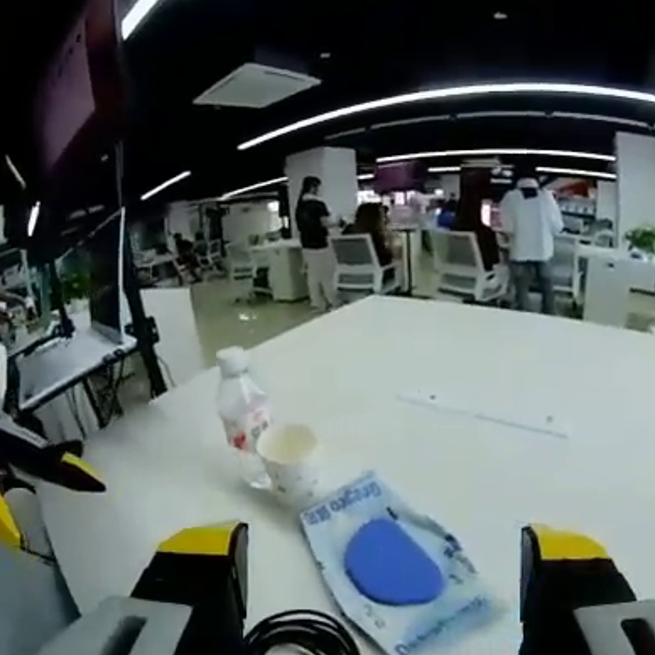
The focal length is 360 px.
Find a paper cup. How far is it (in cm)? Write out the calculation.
Location: (287, 449)
Edges: (265, 466), (318, 466)
Size in the image = 318 - 265 = 53 px
True size: about 5.6 cm
Distance = focal length * true size / size in the image = 360 * 5.6 / 53 = 38.0 cm
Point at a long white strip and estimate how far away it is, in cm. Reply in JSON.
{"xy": [404, 100], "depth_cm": 342.1}
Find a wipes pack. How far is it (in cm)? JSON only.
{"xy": [400, 576], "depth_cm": 28.8}
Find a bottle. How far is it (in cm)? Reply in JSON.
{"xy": [242, 400], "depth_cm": 36.9}
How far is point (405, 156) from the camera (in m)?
5.32
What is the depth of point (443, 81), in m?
3.00
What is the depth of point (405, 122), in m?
4.42
